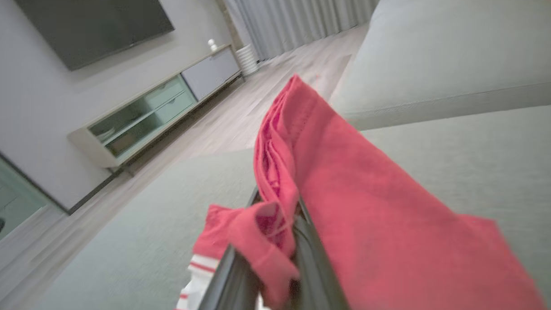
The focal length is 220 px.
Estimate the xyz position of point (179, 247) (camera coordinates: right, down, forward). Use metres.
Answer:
(-0.126, 0.123, 0.282)

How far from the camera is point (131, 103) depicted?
1.93 meters

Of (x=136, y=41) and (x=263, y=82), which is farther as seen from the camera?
(x=263, y=82)

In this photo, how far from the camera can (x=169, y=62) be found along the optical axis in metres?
2.54

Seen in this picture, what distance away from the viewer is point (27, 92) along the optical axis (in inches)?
60.69

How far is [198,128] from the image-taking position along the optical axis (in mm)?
2168

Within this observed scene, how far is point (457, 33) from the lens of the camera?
53.1 cm

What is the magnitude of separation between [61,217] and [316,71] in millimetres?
2574

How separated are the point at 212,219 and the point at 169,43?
9.568ft

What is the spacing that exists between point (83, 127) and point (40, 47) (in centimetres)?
73.2

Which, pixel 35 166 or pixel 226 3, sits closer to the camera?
pixel 35 166

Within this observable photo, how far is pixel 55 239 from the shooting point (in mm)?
1465

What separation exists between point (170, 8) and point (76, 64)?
4.432ft

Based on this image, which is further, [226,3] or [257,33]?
[257,33]

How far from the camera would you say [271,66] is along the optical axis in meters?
3.29

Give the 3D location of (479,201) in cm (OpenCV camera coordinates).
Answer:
(16.8, 3.8, 17.6)

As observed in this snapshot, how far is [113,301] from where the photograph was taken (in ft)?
0.84
